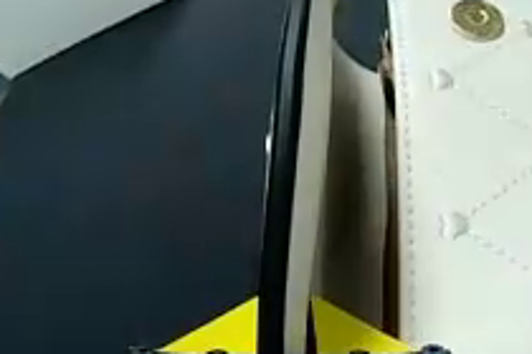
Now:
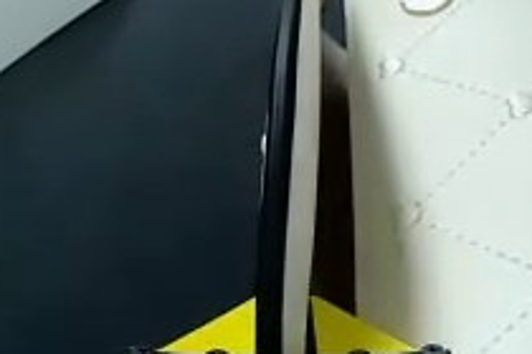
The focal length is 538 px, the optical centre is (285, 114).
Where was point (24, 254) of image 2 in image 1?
[57, 252]
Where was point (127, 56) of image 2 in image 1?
[171, 69]
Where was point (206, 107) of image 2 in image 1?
[250, 134]
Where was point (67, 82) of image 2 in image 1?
[106, 84]
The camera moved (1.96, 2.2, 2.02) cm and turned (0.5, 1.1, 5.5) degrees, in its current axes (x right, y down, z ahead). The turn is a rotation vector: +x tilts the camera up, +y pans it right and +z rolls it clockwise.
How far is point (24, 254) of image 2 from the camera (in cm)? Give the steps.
Same point in image 1: (57, 252)
Lens distortion: too large to triangulate
Estimated depth ~ 33.3 cm
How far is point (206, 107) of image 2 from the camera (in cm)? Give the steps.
Same point in image 1: (250, 134)
Lens distortion: small
With the camera's turn undone = (250, 134) rotated by (-0.5, -1.1, -5.5) degrees = (242, 142)
Shift in x = 242 - 206 = 36 px
Pixels from centre = 242 - 285 = -43 px
Depth = (focal length * move right - pixels from centre * move ahead) / shift = (538 * 1.96 - (-43) * 2.02) / 36 = (1054.48 - (-86.86)) / 36 = 1141.34 / 36 = 31.7 cm
